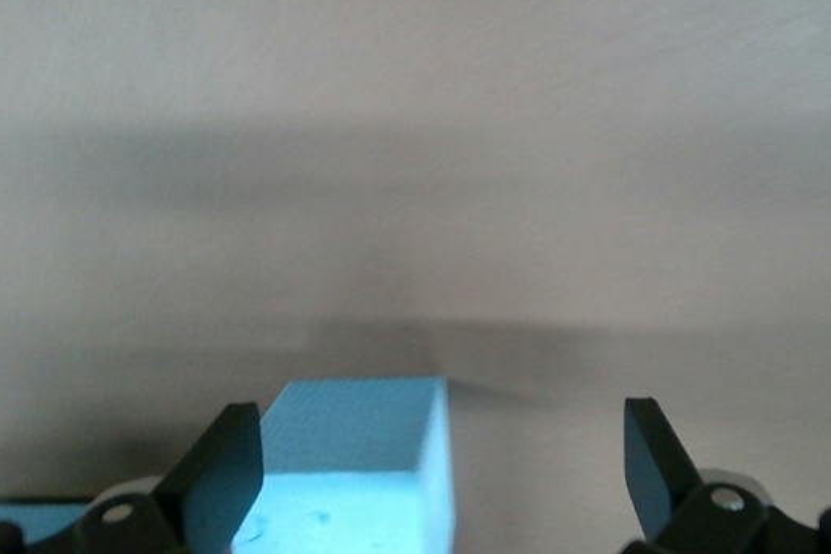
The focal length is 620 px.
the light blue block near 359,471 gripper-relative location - Left by 24 mm, then down by 20 mm, then forward by 5 mm.
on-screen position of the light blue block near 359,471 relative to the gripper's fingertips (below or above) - Below.
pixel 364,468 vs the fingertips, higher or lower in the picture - Lower.
